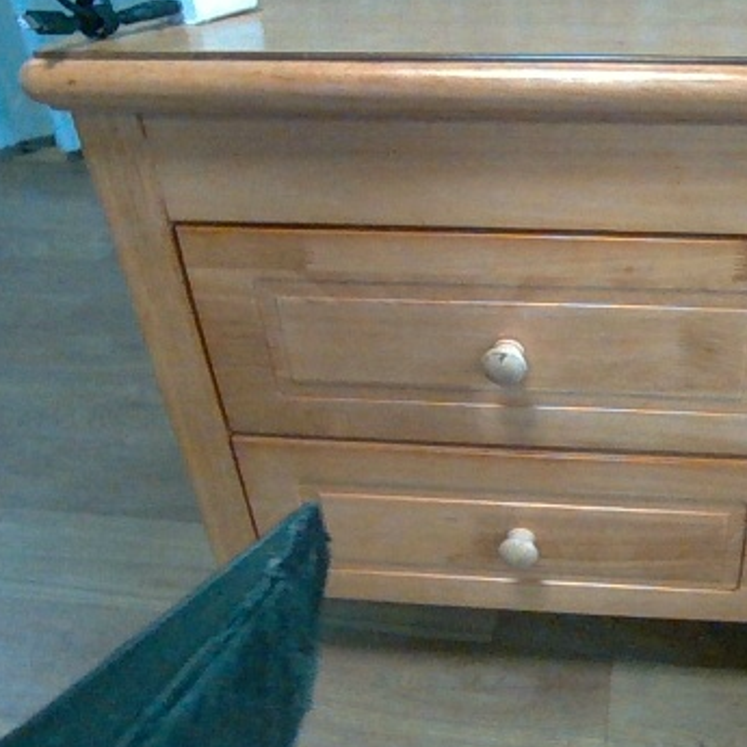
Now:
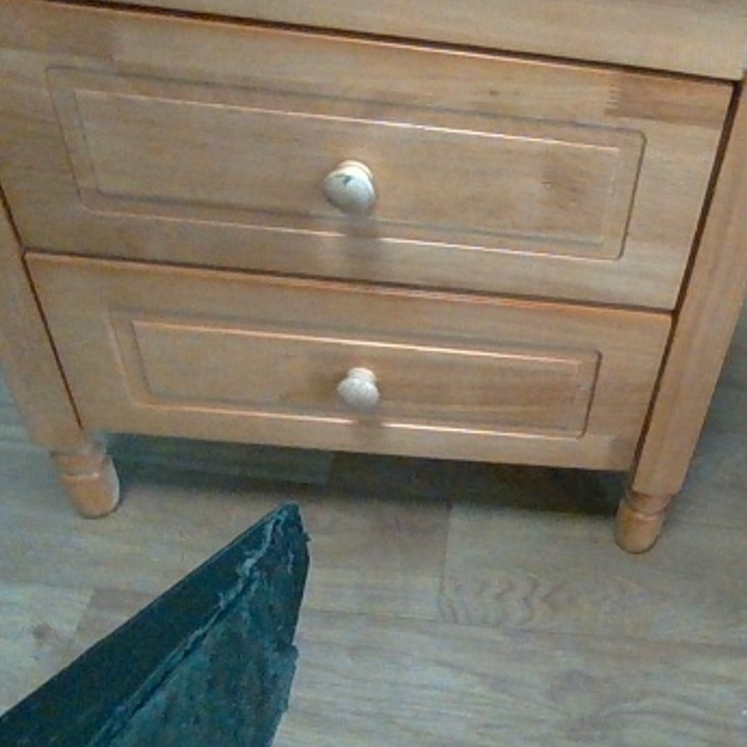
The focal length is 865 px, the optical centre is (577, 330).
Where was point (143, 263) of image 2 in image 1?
[328, 440]
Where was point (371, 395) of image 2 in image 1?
[530, 553]
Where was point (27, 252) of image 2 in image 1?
[233, 435]
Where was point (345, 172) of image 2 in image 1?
[500, 349]
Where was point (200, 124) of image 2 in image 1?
[376, 317]
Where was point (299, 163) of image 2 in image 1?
[461, 344]
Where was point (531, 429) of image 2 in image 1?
[686, 583]
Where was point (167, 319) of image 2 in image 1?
[348, 489]
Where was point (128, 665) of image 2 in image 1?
on the gripper
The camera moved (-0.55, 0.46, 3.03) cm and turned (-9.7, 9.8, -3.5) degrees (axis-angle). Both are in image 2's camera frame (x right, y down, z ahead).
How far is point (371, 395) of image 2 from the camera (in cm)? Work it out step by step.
Match in image 1: (530, 553)
Lens distortion: small
With the camera's turn undone = (530, 553) rotated by (9.7, -9.8, 3.5) degrees = (373, 398)
Disparity in y = 398 - 395 = 3 px, too small to triangulate
Depth ≈ 53.8 cm
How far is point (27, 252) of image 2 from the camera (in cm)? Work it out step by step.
Match in image 1: (233, 435)
Lens distortion: too large to triangulate
Depth ≈ 47.7 cm
